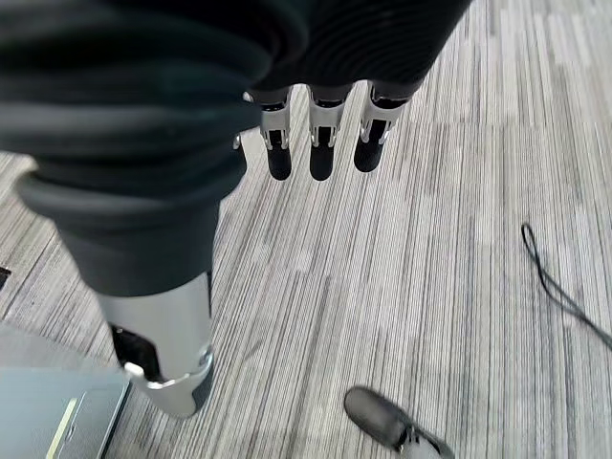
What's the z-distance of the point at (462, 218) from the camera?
about 68 cm
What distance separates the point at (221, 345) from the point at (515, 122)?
about 89 cm
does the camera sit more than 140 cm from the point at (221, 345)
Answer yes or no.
no
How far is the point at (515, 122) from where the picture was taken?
about 76 cm
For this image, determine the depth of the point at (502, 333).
about 58 cm
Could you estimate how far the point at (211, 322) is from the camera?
about 66 cm
